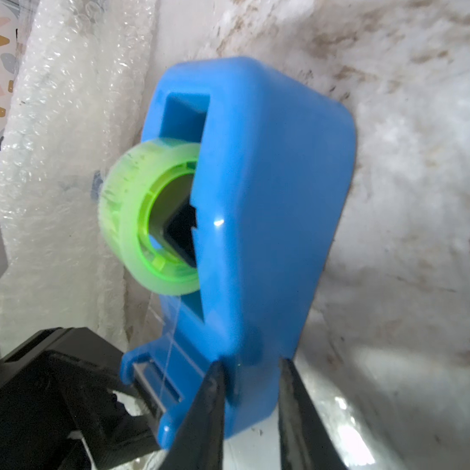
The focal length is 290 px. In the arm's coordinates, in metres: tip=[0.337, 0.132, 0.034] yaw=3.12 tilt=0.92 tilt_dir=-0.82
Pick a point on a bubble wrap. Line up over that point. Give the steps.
Bubble wrap: at (70, 130)
Going straight down, the gripper lands at: (252, 375)
Error right in the image ≈ -0.139 m
Error up in the image ≈ 0.111 m
Image right, in the arm's axes = (cos(yaw), sin(yaw)) = (cos(3.12), sin(3.12)) = (-1.000, 0.022)
Image up, in the arm's axes = (-sin(yaw), cos(yaw)) = (-0.022, -1.000)
Move = error right * image right + error up * image up = -0.139 * (-1.000, 0.022) + 0.111 * (-0.022, -1.000) = (0.137, -0.114) m
New position = tip + move = (0.337, 0.132) + (0.137, -0.114) = (0.474, 0.018) m
Length of the move = sqrt(0.137^2 + (-0.114)^2) = 0.178 m
Already lined up (within 0.02 m)? 0.178 >= 0.02, so no
